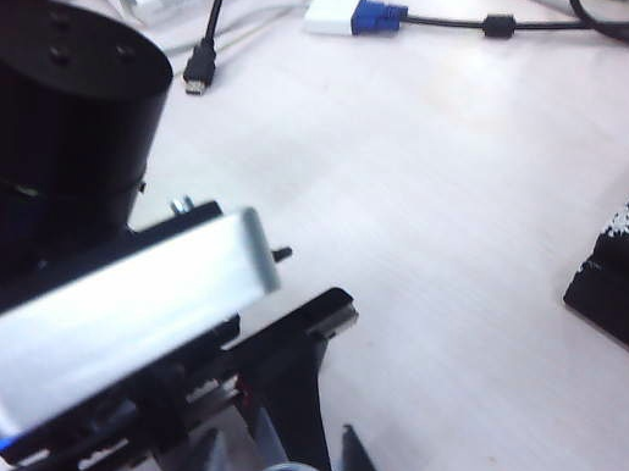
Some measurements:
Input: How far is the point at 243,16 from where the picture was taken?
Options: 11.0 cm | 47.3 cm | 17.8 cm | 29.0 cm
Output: 47.3 cm
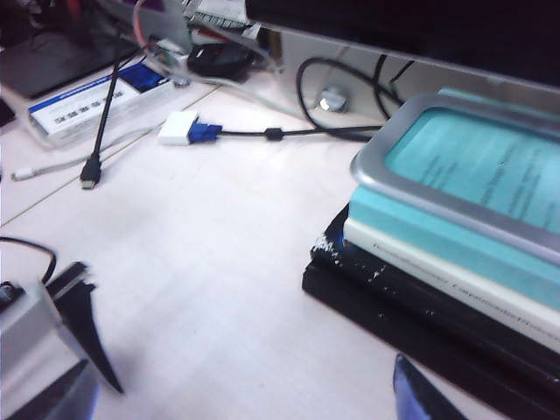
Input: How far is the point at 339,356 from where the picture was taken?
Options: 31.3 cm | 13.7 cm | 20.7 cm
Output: 31.3 cm
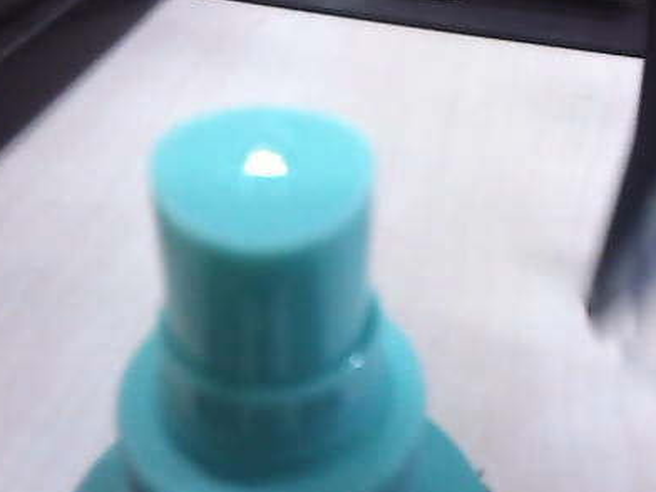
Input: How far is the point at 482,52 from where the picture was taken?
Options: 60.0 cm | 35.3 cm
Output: 35.3 cm
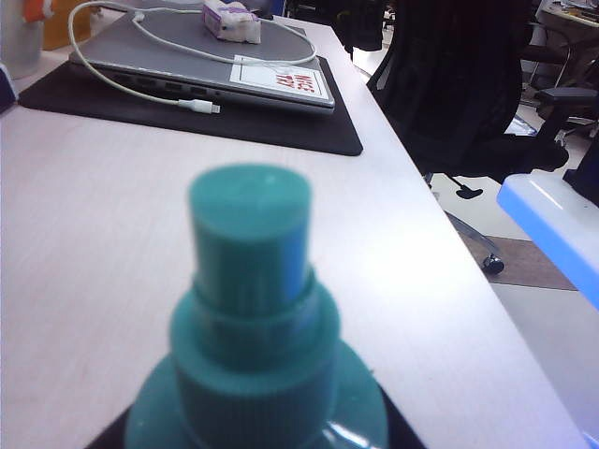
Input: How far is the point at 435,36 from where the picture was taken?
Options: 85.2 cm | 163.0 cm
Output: 85.2 cm
